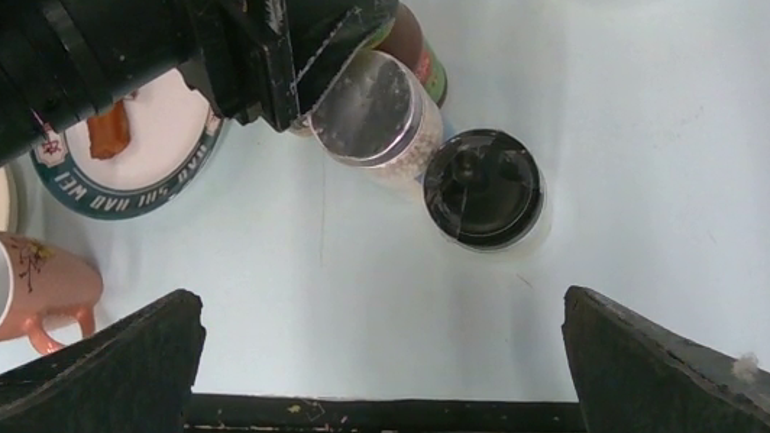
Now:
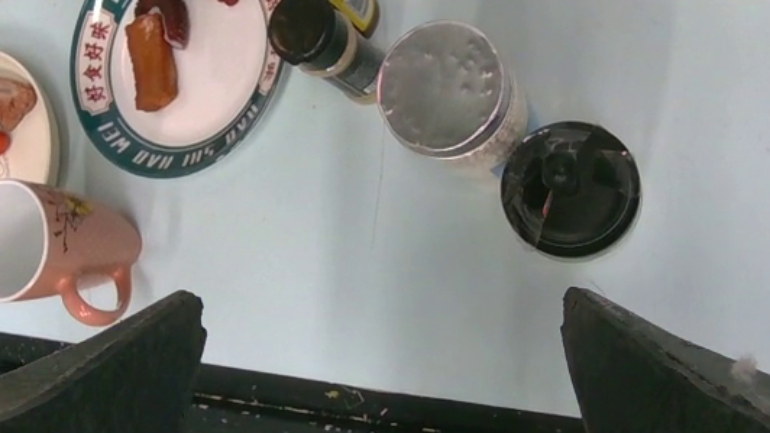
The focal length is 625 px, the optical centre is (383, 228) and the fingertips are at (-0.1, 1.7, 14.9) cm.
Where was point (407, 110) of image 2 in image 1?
[333, 126]
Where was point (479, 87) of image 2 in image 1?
[393, 102]
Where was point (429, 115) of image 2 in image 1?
[352, 129]
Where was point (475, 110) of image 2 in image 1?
[391, 122]
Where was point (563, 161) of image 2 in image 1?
[468, 158]
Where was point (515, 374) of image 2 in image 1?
[460, 368]
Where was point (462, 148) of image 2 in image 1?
[384, 156]
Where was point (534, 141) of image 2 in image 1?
[448, 148]
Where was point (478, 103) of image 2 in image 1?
[393, 115]
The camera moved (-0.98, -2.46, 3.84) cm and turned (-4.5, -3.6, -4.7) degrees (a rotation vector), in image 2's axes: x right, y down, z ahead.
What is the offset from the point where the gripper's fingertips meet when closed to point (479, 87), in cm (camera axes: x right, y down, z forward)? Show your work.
Match in image 1: (393, 102)
Lens distortion: small
Corrected for the turn = (393, 102) rotated by (4.5, 3.6, 4.7) degrees = (446, 52)
Parallax in y = 52 - 87 = -35 px
Pixels from centre = 52 - 228 = -176 px
Depth = (focal length · move down - pixels from centre · move ahead) / parallax = (625 · (-2.46) - (-176) · 3.84) / (-35) = (-1537.5 - (-675.84)) / (-35) = -861.66 / (-35) = 24.6 cm
Right of the camera = (x - centre x) · depth / focal length = (479 - 383) · 24.6 / 625 = 3.8 cm
Down from the camera = (y - centre y) · depth / focal length = (87 - 228) · 24.6 / 625 = -5.5 cm
Offset = (right, down, depth) - fingertips = (3.8, -5.5, 24.6) - (-0.1, 1.7, 14.9) = (3.9, -7.2, 9.7) cm
Would the fingertips close on that exact spot? no
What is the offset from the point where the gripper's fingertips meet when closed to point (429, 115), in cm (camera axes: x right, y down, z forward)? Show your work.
Match in image 1: (352, 129)
Lens distortion: small
Corrected for the turn = (352, 129) rotated by (4.5, 3.6, 4.7) degrees = (401, 77)
Parallax in y = 77 - 115 = -38 px
Pixels from centre = 77 - 228 = -151 px
Depth = (focal length · move down - pixels from centre · move ahead) / parallax = (625 · (-2.46) - (-151) · 3.84) / (-38) = (-1537.5 - (-579.84)) / (-38) = -957.66 / (-38) = 25.2 cm
Right of the camera = (x - centre x) · depth / focal length = (429 - 383) · 25.2 / 625 = 1.9 cm
Down from the camera = (y - centre y) · depth / focal length = (115 - 228) · 25.2 / 625 = -4.6 cm
Offset = (right, down, depth) - fingertips = (1.9, -4.6, 25.2) - (-0.1, 1.7, 14.9) = (2.0, -6.3, 10.3) cm
Would the fingertips close on that exact spot? no
